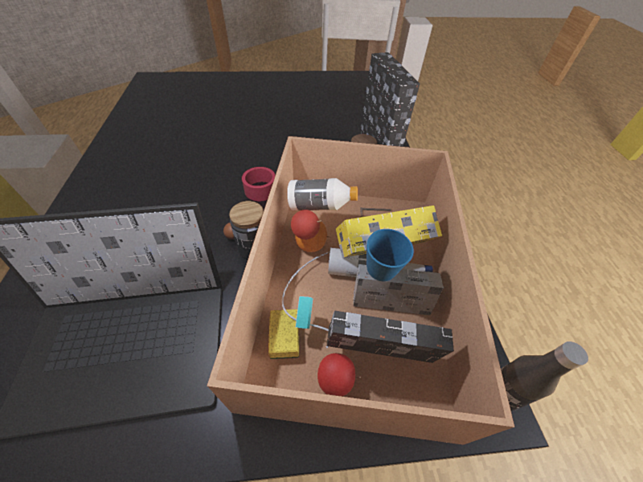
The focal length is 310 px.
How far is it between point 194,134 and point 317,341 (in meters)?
0.851

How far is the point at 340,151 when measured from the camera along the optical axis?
80.3cm

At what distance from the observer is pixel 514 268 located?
5.351ft

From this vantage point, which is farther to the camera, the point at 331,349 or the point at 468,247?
the point at 331,349

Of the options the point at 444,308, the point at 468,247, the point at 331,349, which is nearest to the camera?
the point at 468,247

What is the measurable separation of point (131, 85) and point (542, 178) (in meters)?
2.435

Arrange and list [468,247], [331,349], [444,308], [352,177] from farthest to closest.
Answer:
[352,177]
[444,308]
[331,349]
[468,247]

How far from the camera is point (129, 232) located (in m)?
0.567

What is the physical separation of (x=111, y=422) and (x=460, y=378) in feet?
1.974

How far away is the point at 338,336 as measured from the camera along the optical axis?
51.1 cm

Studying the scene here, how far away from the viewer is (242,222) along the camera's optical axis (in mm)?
663

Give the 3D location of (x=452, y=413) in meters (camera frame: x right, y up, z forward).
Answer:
(0.170, -0.223, 0.405)

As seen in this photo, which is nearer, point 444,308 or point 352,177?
point 444,308

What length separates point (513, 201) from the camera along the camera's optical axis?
196.2cm

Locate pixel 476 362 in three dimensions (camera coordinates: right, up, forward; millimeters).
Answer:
(246, -193, 498)

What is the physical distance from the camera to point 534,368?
445 mm

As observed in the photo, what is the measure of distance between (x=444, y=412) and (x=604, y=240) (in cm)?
200.6

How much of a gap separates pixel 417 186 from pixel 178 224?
0.613 metres

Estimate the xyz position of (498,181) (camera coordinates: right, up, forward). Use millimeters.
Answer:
(1179, 398, 2084)

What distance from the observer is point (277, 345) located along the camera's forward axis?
1.923 feet

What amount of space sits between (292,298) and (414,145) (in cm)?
198.1

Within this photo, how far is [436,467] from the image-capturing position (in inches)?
42.61
